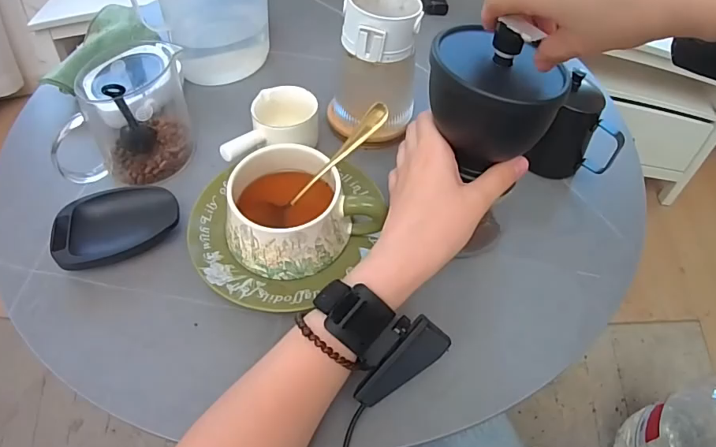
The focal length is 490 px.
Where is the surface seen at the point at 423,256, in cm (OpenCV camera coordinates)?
(3.9, 1.9, 29.0)

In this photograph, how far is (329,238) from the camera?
361 mm

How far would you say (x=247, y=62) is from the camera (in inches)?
21.09

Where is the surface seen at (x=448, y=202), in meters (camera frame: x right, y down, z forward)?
(0.056, -0.014, 0.300)

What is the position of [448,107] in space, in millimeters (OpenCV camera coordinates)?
(59, -77, 308)

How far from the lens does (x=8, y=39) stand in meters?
1.17

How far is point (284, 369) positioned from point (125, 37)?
484mm

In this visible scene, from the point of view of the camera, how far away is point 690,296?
1170 mm

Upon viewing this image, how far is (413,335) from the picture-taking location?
0.30m

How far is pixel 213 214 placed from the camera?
390 millimetres

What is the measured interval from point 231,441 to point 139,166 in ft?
0.99

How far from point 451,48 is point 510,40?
0.04 metres

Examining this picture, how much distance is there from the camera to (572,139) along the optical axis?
1.456 ft

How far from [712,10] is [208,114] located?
19.16 inches

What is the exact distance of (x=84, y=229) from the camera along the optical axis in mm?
373

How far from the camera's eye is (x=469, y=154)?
0.32 metres

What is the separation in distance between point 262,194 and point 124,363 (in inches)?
6.78
